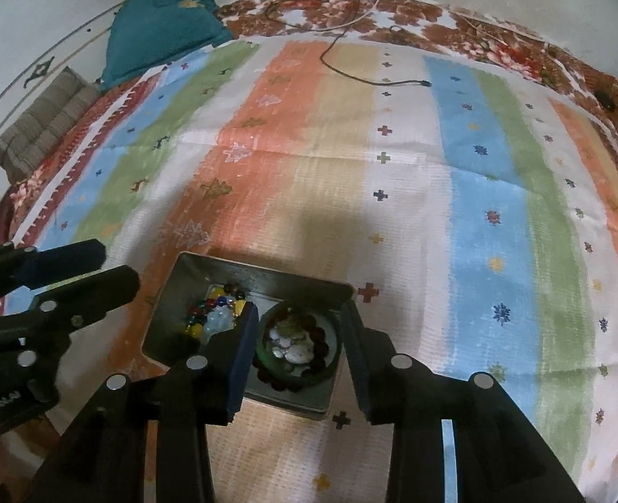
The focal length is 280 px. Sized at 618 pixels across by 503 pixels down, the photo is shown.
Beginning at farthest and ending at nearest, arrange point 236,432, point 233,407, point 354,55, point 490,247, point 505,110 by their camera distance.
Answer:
point 354,55
point 505,110
point 490,247
point 236,432
point 233,407

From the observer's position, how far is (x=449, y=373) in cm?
19.4

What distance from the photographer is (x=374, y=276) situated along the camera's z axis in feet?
0.811

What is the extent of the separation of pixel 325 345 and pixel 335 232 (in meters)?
0.113

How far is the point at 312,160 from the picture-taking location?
323 mm

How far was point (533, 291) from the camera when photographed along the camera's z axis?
0.722ft

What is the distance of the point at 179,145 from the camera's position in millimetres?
355

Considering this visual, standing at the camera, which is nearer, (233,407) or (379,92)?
(233,407)

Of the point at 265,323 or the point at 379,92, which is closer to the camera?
the point at 265,323

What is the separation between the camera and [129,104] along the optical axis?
46.7cm

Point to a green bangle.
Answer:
(296, 346)

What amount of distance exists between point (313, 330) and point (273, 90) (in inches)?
15.27

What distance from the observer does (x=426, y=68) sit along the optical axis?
1.406 feet

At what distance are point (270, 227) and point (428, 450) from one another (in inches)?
9.95

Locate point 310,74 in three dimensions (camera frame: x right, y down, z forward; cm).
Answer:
(0.5, -31.6, 42.5)

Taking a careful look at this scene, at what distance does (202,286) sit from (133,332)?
90 millimetres

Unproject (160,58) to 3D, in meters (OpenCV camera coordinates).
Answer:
(-0.402, -0.521, 0.536)

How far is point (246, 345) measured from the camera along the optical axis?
0.302 ft

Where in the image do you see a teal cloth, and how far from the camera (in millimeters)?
[165, 26], 524 millimeters
